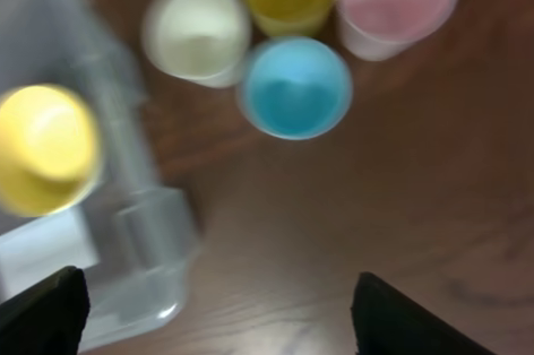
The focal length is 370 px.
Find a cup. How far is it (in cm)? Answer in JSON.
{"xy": [294, 95], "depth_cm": 30.0}
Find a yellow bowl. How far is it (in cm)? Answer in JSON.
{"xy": [39, 135], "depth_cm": 37.3}
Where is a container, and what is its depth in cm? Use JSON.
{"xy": [20, 36], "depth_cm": 33.0}
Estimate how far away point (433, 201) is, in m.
0.328
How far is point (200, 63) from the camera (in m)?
0.293
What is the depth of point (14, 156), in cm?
36.4
